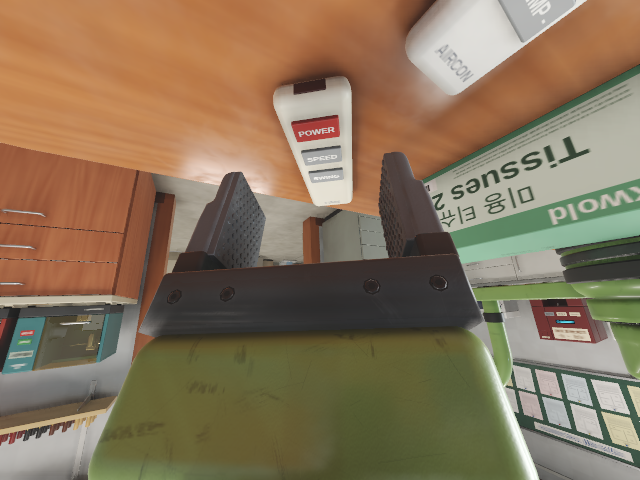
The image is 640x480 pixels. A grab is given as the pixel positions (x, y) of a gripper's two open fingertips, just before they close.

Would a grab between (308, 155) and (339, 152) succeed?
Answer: No

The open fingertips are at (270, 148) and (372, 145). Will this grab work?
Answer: Yes

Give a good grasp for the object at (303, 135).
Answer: [[288, 162], [362, 153]]

